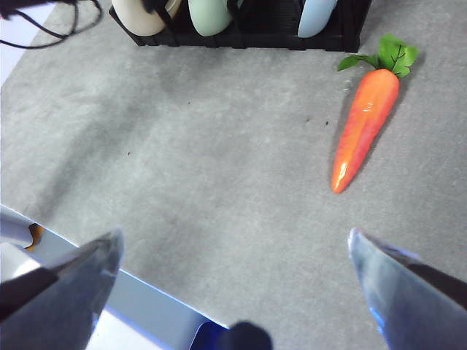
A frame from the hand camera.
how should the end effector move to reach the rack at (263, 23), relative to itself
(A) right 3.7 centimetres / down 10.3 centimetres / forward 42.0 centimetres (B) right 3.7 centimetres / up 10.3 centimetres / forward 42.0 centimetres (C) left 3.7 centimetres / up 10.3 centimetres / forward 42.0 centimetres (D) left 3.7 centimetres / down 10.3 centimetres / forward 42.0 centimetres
B
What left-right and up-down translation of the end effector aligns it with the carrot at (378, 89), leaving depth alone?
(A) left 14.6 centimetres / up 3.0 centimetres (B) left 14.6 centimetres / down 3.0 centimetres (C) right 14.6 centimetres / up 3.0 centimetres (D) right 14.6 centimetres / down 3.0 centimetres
C
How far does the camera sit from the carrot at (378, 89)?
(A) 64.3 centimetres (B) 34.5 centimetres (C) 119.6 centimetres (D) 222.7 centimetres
B
